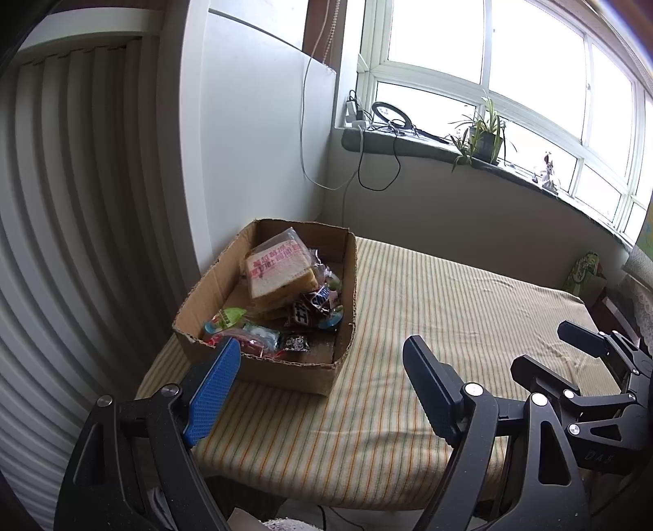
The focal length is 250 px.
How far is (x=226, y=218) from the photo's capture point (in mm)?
344

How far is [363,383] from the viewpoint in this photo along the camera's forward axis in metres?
0.240

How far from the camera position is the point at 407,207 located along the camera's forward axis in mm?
782

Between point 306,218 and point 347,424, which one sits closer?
point 347,424

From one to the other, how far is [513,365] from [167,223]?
37.0cm

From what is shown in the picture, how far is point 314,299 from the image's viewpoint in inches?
11.40

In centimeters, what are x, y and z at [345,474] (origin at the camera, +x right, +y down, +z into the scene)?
(2.1, 17.1, 16.0)

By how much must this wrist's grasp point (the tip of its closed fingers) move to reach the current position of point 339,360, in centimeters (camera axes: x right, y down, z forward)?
(1.5, 3.8, 6.6)

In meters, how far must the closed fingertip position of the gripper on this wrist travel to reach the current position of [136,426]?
0.099

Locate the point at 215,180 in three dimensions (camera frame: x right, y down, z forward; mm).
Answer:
(-139, -120, 294)

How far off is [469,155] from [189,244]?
782mm

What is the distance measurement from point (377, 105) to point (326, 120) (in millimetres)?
673

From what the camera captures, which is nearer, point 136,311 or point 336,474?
point 336,474

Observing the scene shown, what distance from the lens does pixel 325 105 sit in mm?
613

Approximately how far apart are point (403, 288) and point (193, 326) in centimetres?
30.0

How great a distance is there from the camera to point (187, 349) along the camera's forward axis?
0.693 ft

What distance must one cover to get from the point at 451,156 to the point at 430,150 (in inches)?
2.79

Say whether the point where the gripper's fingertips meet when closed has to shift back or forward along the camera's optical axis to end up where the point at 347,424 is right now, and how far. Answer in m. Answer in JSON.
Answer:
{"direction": "forward", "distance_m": 0.070}

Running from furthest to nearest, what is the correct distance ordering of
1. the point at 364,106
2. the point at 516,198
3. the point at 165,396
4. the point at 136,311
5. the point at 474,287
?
the point at 364,106
the point at 516,198
the point at 474,287
the point at 136,311
the point at 165,396

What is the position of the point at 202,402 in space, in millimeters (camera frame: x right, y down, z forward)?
(-40, 44, 70)

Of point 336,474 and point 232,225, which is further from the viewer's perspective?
point 232,225

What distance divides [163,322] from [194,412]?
409 millimetres

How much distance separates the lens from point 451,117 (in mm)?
1121

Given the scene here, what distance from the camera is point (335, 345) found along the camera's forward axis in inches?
10.63

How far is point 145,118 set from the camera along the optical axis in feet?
0.635

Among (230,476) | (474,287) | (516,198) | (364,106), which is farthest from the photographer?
(364,106)

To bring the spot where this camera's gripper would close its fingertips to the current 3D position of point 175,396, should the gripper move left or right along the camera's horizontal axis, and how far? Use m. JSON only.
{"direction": "left", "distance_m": 0.048}
